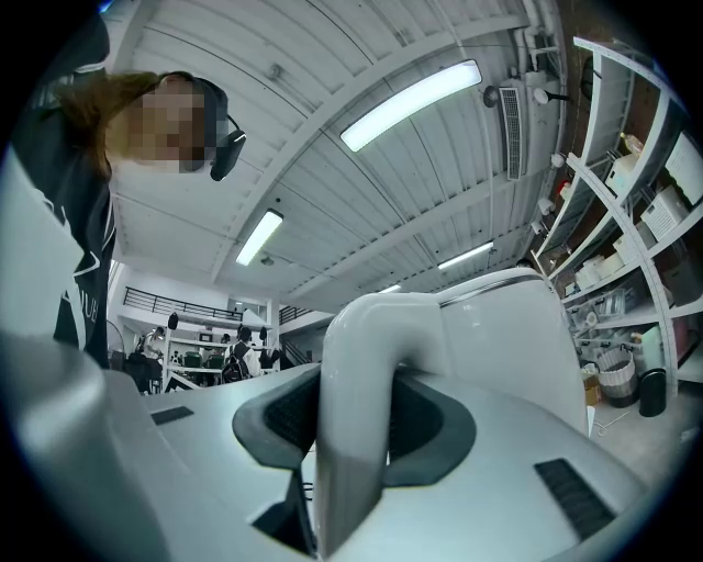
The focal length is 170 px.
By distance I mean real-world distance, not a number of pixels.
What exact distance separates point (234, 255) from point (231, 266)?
431mm

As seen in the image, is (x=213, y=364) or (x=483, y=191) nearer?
(x=483, y=191)

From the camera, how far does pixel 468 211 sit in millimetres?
2422

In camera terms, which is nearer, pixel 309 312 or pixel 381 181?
pixel 381 181

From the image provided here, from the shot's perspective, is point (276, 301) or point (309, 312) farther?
point (309, 312)

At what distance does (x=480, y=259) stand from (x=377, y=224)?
138.00 inches

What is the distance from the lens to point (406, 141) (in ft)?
4.644

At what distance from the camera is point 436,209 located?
2307 millimetres

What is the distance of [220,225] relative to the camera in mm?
2010

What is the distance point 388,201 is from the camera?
85.55 inches

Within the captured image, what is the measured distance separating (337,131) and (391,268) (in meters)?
3.058

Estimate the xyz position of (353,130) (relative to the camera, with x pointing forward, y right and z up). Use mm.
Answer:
(1007, -8, 1171)

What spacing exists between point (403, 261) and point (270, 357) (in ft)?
11.585

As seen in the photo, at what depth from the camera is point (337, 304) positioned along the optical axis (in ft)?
17.020

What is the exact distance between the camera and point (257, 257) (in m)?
2.828

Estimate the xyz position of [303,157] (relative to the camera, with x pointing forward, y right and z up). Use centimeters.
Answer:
(147.5, -53.4, 132.7)

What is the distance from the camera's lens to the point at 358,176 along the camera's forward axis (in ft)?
5.838
